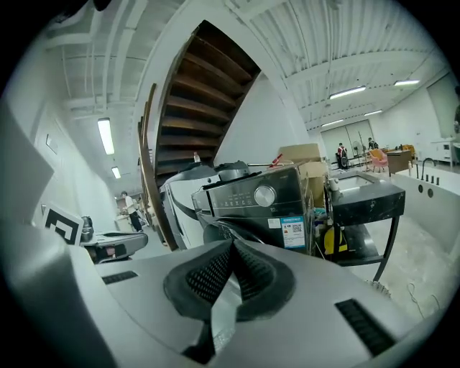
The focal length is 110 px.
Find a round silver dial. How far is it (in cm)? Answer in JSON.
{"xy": [264, 195], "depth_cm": 33.9}
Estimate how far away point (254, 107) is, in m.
1.708
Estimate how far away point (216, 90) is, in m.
1.402
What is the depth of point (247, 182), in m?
0.384
